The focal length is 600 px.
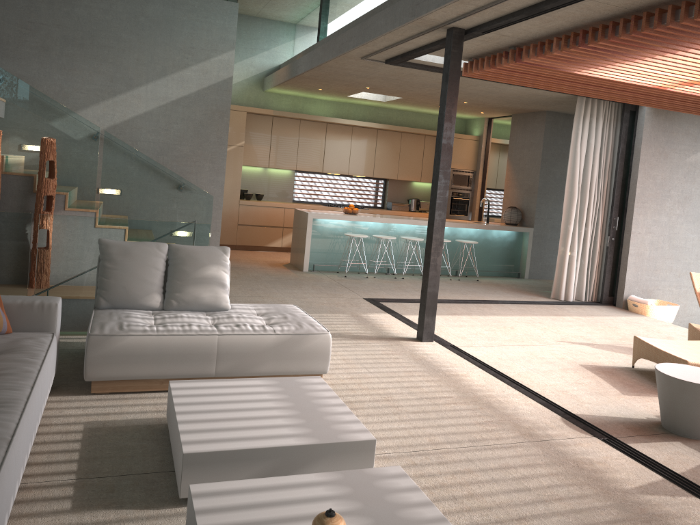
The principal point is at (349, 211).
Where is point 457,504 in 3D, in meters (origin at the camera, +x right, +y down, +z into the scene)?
(0.51, 1.38, 2.85)

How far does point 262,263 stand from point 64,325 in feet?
15.8

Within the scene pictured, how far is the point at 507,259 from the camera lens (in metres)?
10.6

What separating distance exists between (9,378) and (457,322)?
192 inches

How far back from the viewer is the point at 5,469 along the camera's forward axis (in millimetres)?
2096

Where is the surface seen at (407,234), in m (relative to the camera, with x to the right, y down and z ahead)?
(0.94, 0.38, 9.92)

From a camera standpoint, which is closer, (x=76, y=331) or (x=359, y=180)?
(x=76, y=331)

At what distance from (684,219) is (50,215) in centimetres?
836

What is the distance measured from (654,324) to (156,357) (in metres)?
6.43

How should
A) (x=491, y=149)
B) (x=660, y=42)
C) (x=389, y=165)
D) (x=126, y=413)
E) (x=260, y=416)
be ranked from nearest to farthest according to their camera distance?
(x=260, y=416) < (x=126, y=413) < (x=660, y=42) < (x=389, y=165) < (x=491, y=149)

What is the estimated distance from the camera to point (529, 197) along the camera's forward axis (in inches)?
423

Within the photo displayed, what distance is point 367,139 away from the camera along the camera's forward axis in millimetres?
11779

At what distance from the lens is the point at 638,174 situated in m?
8.50

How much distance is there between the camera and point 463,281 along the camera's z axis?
9.61m

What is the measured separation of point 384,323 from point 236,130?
560 centimetres

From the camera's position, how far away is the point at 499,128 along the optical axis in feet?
43.5

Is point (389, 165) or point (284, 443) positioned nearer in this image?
point (284, 443)

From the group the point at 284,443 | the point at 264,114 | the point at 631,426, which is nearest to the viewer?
the point at 284,443

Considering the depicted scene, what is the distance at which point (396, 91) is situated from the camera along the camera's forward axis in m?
9.82

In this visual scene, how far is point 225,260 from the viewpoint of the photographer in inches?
183

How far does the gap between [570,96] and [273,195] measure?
563 centimetres

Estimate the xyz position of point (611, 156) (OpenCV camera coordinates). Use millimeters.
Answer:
(3807, -809, 8794)

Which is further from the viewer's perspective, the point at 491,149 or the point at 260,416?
the point at 491,149
